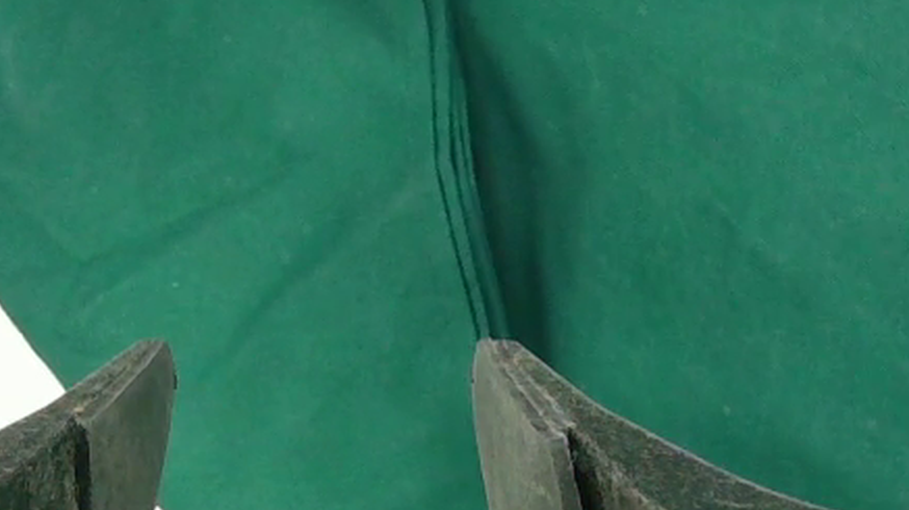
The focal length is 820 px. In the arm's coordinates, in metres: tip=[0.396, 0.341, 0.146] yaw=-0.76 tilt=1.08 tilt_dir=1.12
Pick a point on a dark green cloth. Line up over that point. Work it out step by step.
Dark green cloth: at (173, 73)
Spot straight below the gripper: (527, 351)
Gap right in the picture ~ -0.102 m
Gap up in the picture ~ 0.091 m
Picture right, in the arm's axes = (cos(yaw), sin(yaw)) = (cos(-0.76), sin(-0.76)) = (0.725, -0.689)
Picture up, in the arm's axes = (-sin(yaw), cos(yaw)) = (0.689, 0.725)
Move = gap right * picture right + gap up * picture up = -0.102 * (0.725, -0.689) + 0.091 * (0.689, 0.725) = (-0.011, 0.136) m
Goal = tip + move = (0.396, 0.341) + (-0.011, 0.136) = (0.385, 0.477) m
Distance to move = sqrt((-0.011)**2 + 0.136**2) = 0.136 m
Lined up before moving (within 0.02 m)? 0.136 >= 0.02, so no
